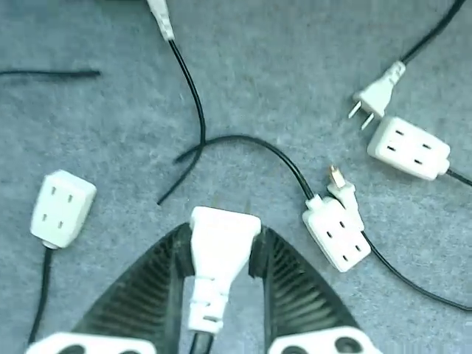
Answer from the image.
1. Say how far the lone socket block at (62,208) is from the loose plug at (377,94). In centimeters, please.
23.4 centimeters
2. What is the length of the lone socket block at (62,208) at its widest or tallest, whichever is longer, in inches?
2.3 inches
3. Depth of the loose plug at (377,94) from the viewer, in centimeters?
23.3 centimeters
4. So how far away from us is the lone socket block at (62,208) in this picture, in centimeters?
23.3 centimeters
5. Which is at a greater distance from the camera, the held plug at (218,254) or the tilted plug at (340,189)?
the tilted plug
